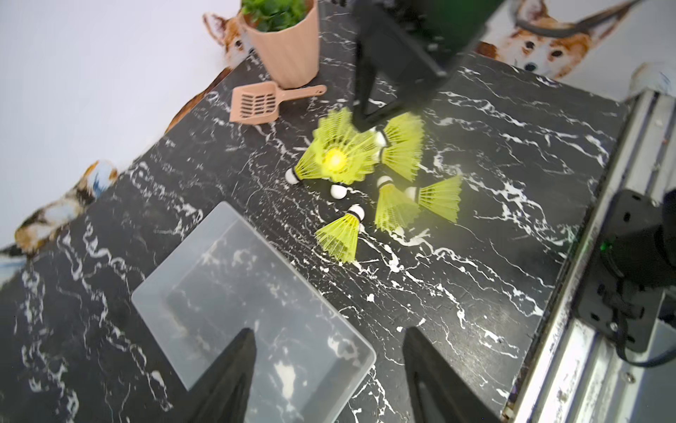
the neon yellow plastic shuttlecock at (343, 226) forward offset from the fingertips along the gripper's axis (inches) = 8.9
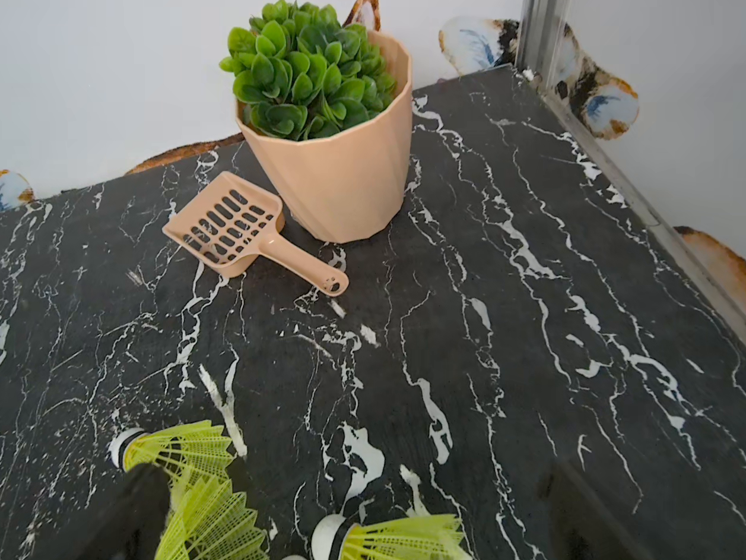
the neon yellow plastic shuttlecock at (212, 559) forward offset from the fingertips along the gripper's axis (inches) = 3.0
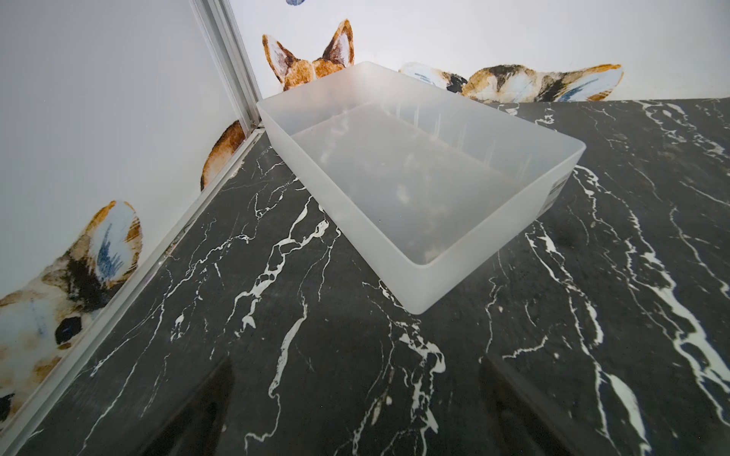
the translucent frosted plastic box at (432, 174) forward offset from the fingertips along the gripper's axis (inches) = 8.1
